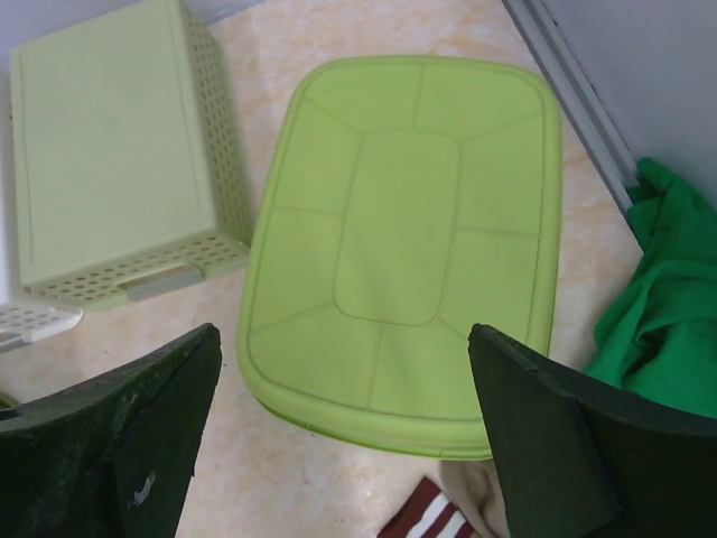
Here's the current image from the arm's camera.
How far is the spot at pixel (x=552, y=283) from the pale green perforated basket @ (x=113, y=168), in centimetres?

38.9 cm

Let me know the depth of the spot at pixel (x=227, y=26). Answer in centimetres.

52.0 cm

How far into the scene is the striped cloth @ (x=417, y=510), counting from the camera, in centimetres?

36.6 cm

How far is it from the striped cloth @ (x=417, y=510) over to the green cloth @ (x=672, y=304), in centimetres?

26.3 cm

